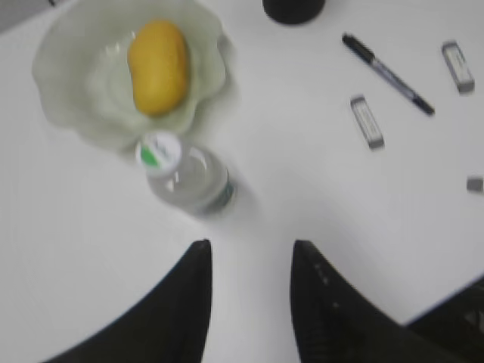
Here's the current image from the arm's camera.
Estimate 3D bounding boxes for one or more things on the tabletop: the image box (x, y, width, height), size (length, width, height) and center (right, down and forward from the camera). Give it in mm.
- clear plastic bottle: [136, 132, 98, 83], [55, 37, 167], [-38, 6, 315] mm

